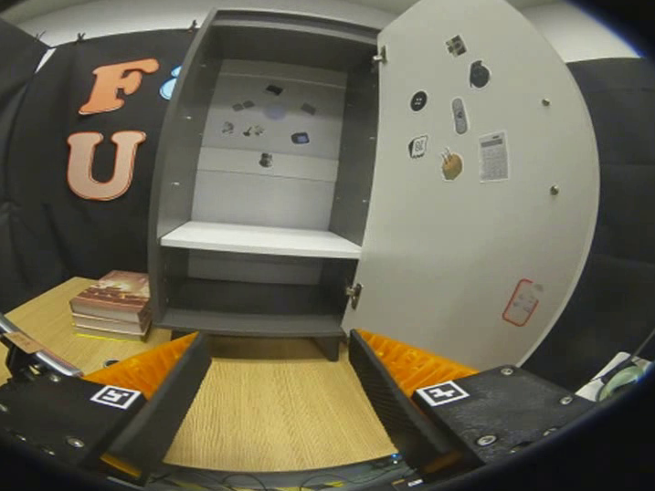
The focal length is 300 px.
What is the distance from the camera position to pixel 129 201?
82.6 cm

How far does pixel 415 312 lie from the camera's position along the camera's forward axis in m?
0.379

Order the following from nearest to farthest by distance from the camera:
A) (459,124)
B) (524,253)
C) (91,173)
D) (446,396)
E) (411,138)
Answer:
(446,396) < (524,253) < (459,124) < (411,138) < (91,173)

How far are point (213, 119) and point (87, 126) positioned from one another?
1.872ft

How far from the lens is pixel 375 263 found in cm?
50.9

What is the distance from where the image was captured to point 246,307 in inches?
27.30

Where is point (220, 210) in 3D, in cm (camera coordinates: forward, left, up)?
(75.4, 29.2, 10.8)

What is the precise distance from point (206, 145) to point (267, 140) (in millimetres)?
172

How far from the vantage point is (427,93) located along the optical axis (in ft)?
1.140

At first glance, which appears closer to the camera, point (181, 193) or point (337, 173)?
point (181, 193)

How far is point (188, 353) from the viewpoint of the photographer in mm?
113

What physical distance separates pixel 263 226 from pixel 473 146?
62.7 centimetres

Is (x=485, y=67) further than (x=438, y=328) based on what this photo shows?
No

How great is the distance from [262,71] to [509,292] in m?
0.852

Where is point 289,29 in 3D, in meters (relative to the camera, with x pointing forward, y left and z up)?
(0.468, 0.057, 0.536)

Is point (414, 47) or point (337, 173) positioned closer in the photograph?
point (414, 47)

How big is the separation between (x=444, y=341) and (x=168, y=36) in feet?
4.371

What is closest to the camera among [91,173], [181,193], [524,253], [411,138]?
[524,253]

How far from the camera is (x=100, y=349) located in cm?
43.4

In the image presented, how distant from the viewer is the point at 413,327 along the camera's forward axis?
0.379 m

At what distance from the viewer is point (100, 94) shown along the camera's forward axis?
0.694 metres

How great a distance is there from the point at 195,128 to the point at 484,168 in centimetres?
60.3

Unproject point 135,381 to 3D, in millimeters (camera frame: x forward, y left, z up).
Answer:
(82, 69, -62)
